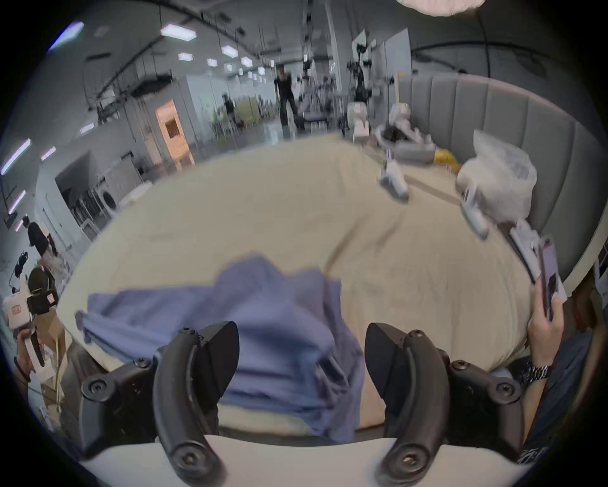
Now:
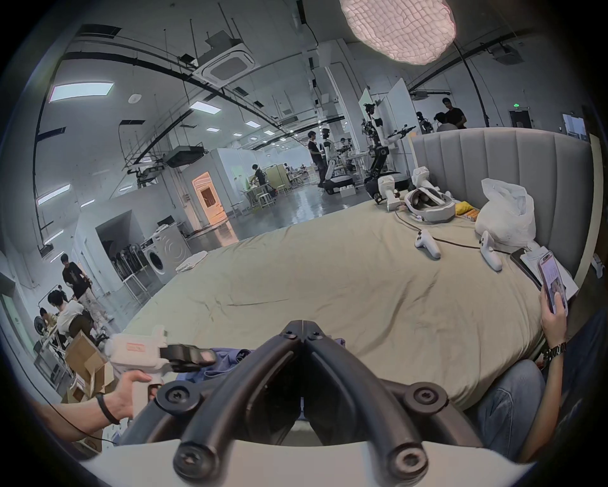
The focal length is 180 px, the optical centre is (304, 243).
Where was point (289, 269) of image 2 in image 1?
[219, 193]
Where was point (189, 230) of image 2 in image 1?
[148, 165]
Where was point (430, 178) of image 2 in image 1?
[410, 118]
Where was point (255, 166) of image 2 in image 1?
[224, 96]
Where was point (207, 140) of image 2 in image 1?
[177, 68]
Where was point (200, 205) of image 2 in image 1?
[162, 136]
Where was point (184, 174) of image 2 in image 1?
[147, 105]
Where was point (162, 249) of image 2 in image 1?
[115, 187]
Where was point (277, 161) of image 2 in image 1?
[251, 93]
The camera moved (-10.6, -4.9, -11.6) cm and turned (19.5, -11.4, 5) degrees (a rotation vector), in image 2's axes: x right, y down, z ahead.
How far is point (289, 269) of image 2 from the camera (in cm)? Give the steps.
In image 1: (219, 193)
Lens distortion: too large to triangulate
Depth by eye ~ 70.1 cm
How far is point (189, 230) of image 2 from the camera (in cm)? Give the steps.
In image 1: (148, 165)
Lens distortion: too large to triangulate
Depth by eye ~ 677.0 cm
